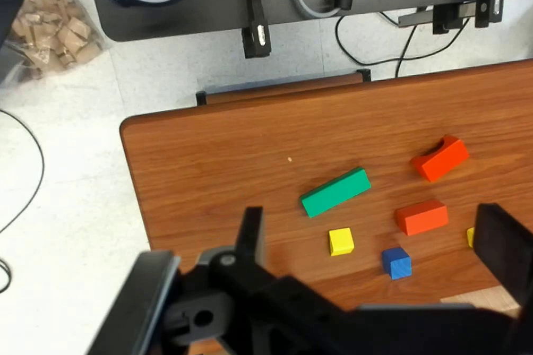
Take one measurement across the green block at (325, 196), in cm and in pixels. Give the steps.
Actual size ≈ 9.3 cm
Opposite edges: (304, 207), (366, 176)
Apparent size = √((366 - 304)² + (207 - 176)²) = 69 px
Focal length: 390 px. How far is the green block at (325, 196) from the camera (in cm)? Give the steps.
Distance from the camera = focal length · actual size / apparent size = 390 · 9.3 / 69 = 52.6 cm
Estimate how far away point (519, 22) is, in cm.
129.7
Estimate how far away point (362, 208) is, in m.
0.546
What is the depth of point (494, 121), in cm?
54.0
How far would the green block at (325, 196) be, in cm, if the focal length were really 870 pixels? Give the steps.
Distance from the camera = focal length · actual size / apparent size = 870 · 9.3 / 69 = 117.3 cm
